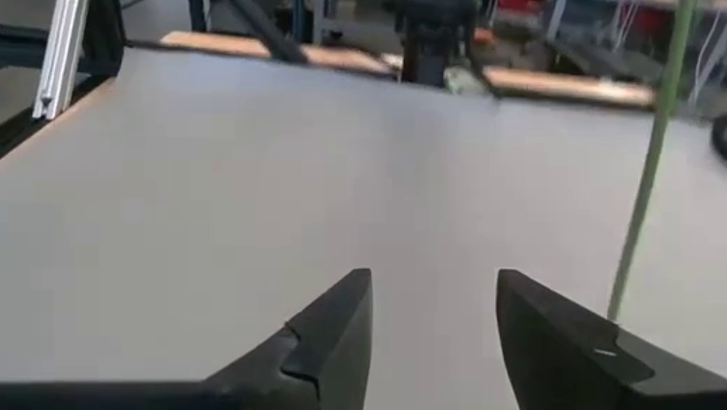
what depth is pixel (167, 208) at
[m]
It's about 0.340 metres away.

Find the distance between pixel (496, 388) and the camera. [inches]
Roughly 9.5 inches.

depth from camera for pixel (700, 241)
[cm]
It's roughly 37.0 centimetres from the lens.

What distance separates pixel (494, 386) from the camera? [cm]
It's roughly 24.3 centimetres from the lens.

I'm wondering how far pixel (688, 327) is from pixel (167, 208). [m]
It's about 0.373 metres.

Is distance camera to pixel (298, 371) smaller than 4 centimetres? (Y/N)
N

